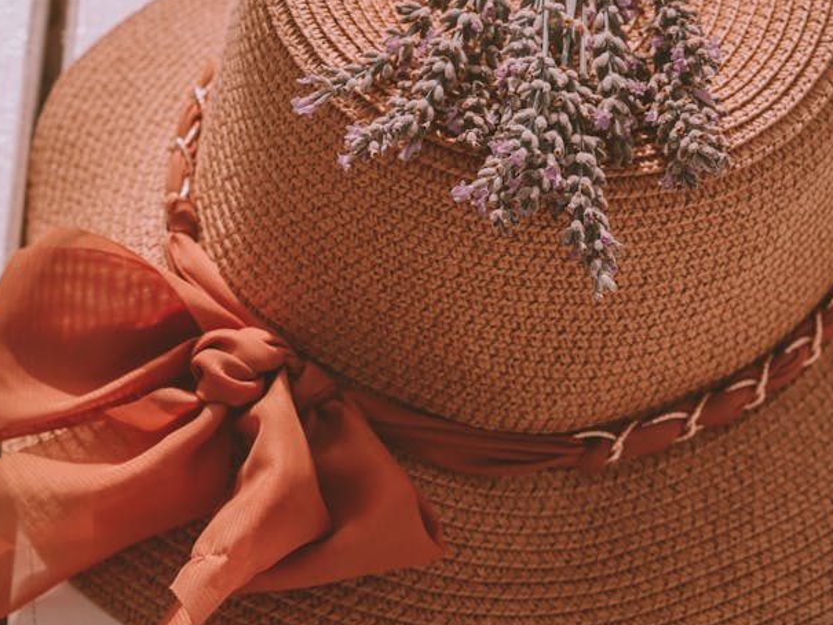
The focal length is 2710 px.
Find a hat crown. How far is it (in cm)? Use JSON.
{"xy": [446, 258], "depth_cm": 65.1}
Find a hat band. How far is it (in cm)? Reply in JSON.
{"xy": [600, 435], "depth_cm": 68.9}
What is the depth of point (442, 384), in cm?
67.9
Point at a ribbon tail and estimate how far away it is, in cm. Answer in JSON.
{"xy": [243, 527], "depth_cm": 65.1}
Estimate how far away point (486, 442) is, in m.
0.681
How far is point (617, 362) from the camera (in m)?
0.673
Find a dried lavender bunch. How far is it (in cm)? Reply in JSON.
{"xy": [554, 33], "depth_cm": 65.3}
